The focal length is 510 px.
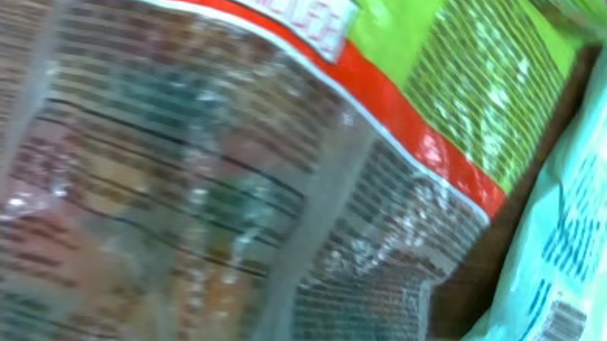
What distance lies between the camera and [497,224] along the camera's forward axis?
174 mm

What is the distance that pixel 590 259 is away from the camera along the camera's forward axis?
156 millimetres

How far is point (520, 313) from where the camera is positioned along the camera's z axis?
0.157m

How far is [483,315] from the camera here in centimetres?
16.7

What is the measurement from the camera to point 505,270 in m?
0.166

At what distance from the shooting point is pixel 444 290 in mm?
171
